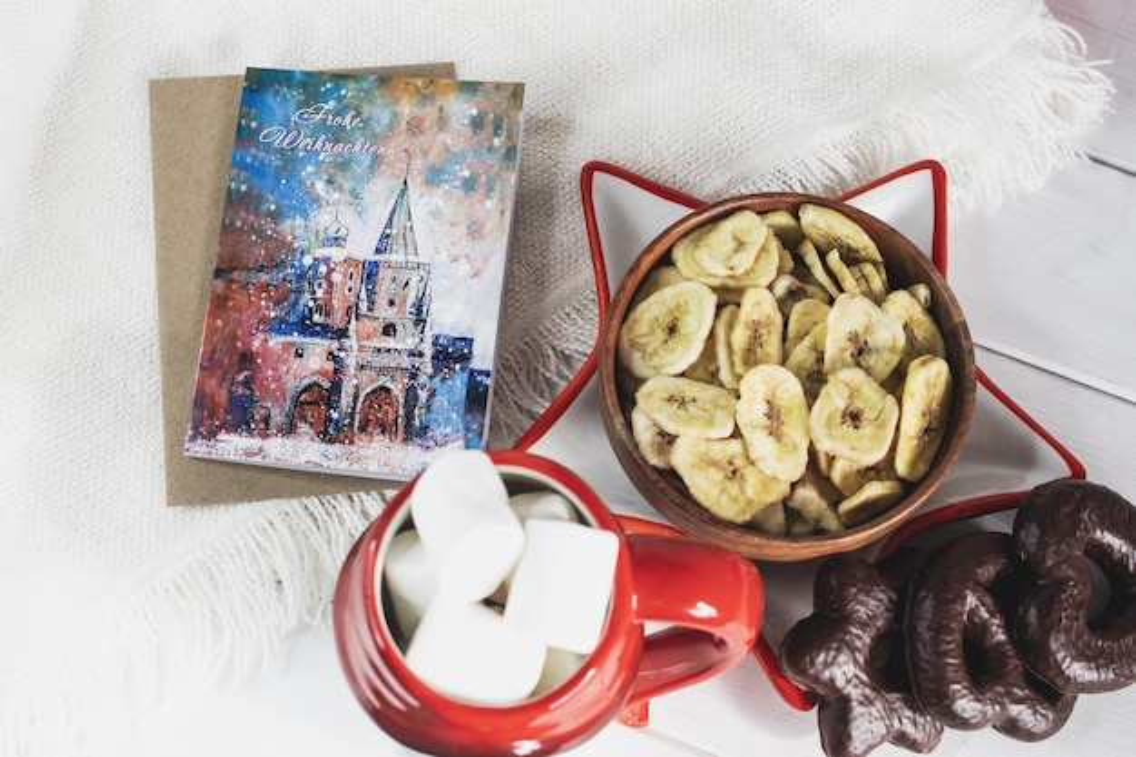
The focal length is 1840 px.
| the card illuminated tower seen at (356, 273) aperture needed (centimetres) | 11 |
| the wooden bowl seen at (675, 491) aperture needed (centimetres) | 12 |
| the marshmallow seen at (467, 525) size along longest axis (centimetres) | 4 |
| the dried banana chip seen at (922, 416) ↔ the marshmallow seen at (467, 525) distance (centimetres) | 19 |
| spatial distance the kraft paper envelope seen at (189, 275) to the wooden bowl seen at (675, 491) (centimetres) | 22 |
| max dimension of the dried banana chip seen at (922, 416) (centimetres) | 4 |
